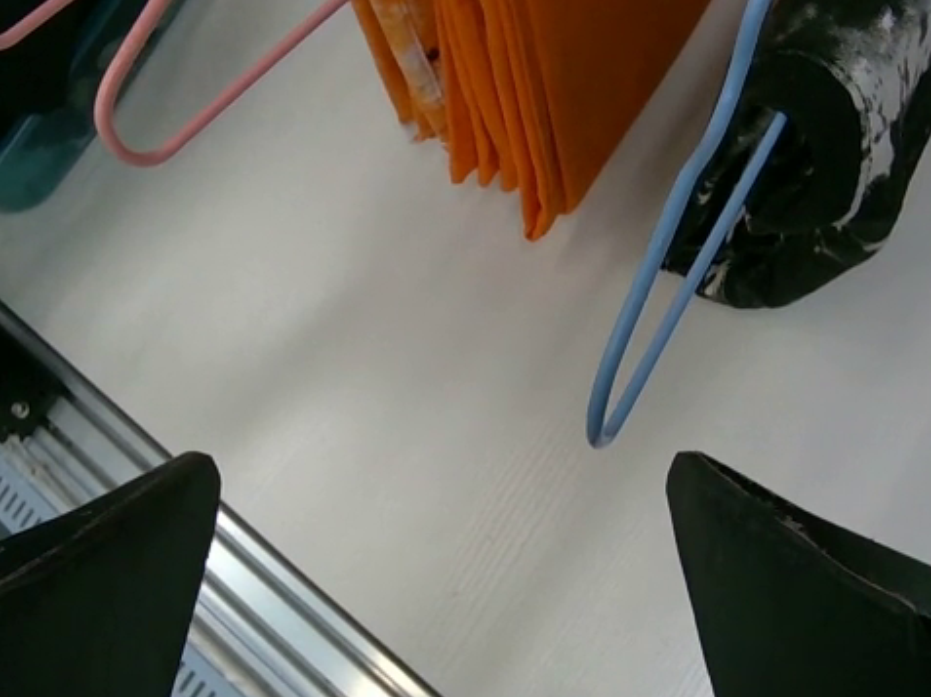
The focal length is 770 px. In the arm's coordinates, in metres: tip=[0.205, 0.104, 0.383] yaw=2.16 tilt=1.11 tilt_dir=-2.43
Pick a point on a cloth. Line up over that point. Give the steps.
Cloth: at (524, 34)
Spot straight below the gripper: (587, 514)
Gap right in the picture ≈ -0.001 m
Gap up in the picture ≈ 0.192 m
Picture right, in the arm's axes = (cos(yaw), sin(yaw)) = (cos(2.16), sin(2.16)) = (-0.556, 0.831)
Picture up, in the arm's axes = (-sin(yaw), cos(yaw)) = (-0.831, -0.556)
Move = gap right × picture right + gap up × picture up = -0.001 × (-0.556, 0.831) + 0.192 × (-0.831, -0.556) = (-0.159, -0.108) m
New position = tip + move = (0.205, 0.104) + (-0.159, -0.108) = (0.046, -0.004) m
Distance to move = √((-0.159)² + (-0.108)²) = 0.192 m
Lined up before moving (within 0.02 m)? 0.192 ≥ 0.02, so no
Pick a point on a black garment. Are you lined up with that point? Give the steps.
Black garment: at (871, 22)
Spot straight below the gripper: (587, 514)
Gap right in the picture ≈ 0.109 m
Gap up in the picture ≈ 0.131 m
Picture right, in the arm's axes = (cos(yaw), sin(yaw)) = (cos(2.16), sin(2.16)) = (-0.556, 0.831)
Picture up, in the arm's axes = (-sin(yaw), cos(yaw)) = (-0.831, -0.556)
Move = gap right × picture right + gap up × picture up = 0.109 × (-0.556, 0.831) + 0.131 × (-0.831, -0.556) = (-0.169, 0.018) m
New position = tip + move = (0.205, 0.104) + (-0.169, 0.018) = (0.036, 0.122) m
Distance to move = √((-0.169)² + 0.018²) = 0.170 m
Lined up (within 0.02 m)? 0.170 ≥ 0.02, so no
